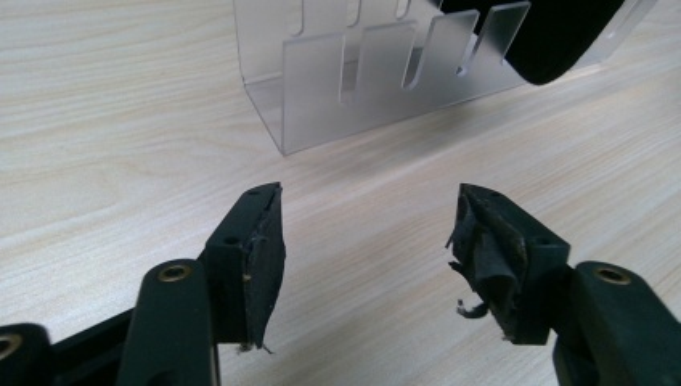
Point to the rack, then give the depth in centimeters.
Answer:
(378,68), 17.0 centimeters

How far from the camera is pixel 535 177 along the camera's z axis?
0.210 metres

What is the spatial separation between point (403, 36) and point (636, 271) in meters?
0.170

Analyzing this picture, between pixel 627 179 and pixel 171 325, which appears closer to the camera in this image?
pixel 171 325

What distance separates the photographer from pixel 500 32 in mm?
194

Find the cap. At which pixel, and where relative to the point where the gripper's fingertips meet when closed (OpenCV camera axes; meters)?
(545, 37), offset (0.099, -0.090, 0.070)

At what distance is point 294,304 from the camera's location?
14.7 cm

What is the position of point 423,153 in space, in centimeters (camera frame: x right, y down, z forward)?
(4.9, -2.4, 20.9)

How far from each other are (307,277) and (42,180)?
13.4 centimetres

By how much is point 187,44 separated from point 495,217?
0.775ft

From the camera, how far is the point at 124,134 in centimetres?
18.6

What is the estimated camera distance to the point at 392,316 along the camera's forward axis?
150 millimetres

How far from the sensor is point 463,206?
0.346ft

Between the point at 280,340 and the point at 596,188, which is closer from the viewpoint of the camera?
the point at 280,340

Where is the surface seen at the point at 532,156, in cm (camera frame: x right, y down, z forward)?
(12.2, -2.3, 22.1)

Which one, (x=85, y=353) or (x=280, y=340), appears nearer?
(x=85, y=353)

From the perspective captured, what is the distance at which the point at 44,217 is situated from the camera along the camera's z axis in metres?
0.153

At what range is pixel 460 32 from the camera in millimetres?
179

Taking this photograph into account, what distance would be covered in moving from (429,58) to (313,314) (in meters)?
0.140
